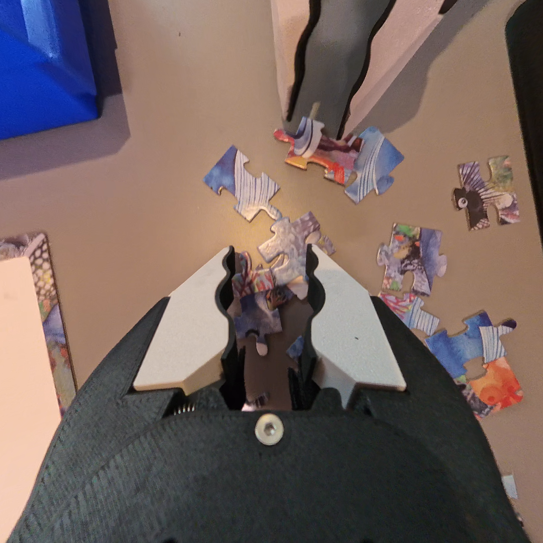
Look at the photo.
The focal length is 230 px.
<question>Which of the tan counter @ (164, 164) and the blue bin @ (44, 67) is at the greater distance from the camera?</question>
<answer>the tan counter</answer>
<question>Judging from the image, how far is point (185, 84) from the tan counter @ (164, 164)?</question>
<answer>6.0cm</answer>
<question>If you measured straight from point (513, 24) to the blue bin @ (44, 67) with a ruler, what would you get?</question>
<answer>28.9cm</answer>
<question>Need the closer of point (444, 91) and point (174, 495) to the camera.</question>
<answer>point (174, 495)</answer>
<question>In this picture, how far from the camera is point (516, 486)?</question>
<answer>16.2cm</answer>
